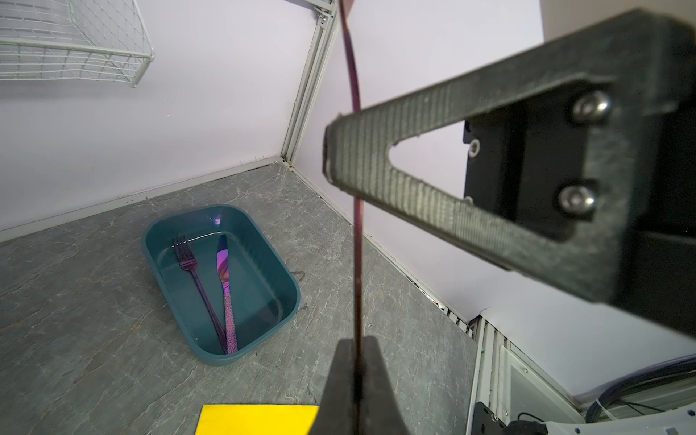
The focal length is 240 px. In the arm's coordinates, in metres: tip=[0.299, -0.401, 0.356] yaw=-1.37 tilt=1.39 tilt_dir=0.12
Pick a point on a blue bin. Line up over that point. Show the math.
Blue bin: at (264, 289)
Spot straight below the gripper: (350, 356)
Offset right in the image ≈ -0.031 m
Offset up in the image ≈ 0.235 m
Image right, in the arm's axes = (cos(yaw), sin(yaw)) = (cos(-1.37), sin(-1.37)) = (0.199, -0.980)
Image up, in the arm's axes = (-sin(yaw), cos(yaw)) = (0.980, 0.199)
Move = offset right × image right + offset up × image up = -0.031 × (0.199, -0.980) + 0.235 × (0.980, 0.199) = (0.224, 0.077) m
Target = tip + move = (0.299, -0.401) + (0.224, 0.077) = (0.523, -0.324) m
Length of the move = √(0.224² + 0.077²) = 0.237 m
Lined up already (within 0.02 m)? 0.237 ≥ 0.02, so no
